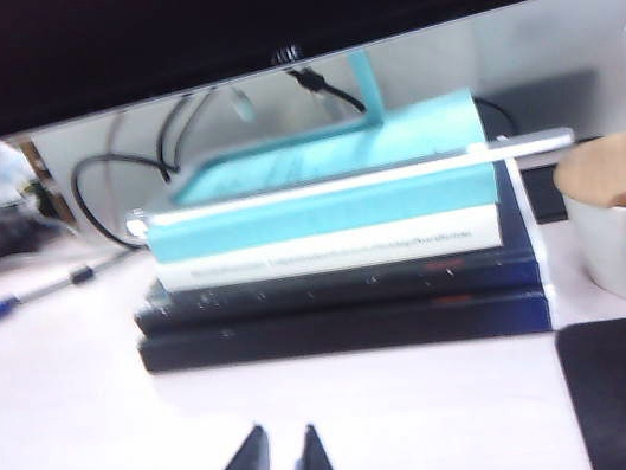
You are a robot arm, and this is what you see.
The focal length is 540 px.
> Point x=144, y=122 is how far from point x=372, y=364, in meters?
0.391m.
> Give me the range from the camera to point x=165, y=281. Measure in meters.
0.411m.
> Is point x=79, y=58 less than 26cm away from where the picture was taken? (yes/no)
No.
